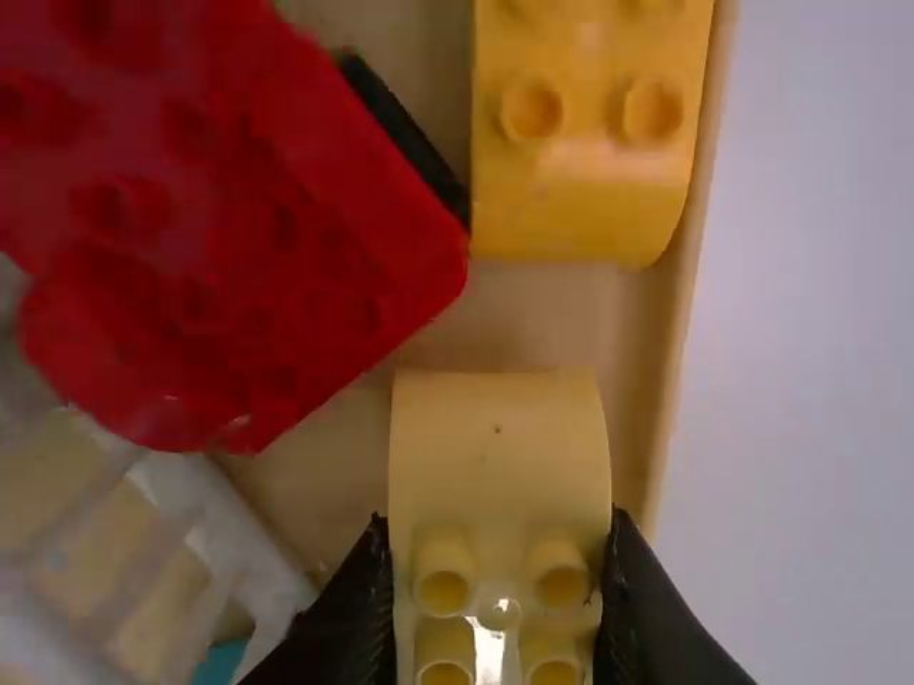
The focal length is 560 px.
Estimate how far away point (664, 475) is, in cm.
11.7
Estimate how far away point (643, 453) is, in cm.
11.6
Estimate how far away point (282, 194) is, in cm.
7.2
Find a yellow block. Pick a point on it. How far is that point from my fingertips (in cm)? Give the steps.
Where the fingertips would meet: at (472, 550), depth ≈ 9.5 cm
Yellow block: at (589, 84), depth ≈ 7.3 cm
Forward = object depth - fingertip depth = 7.3 - 9.5 = -2.2 cm
Right of the fingertips ≈ 1.5 cm
Down from the fingertips ≈ -6.9 cm
Straight-line distance = √(forward² + right² + down²) = √((-2.2)² + 1.5² + (-6.9)²) = 7.4 cm
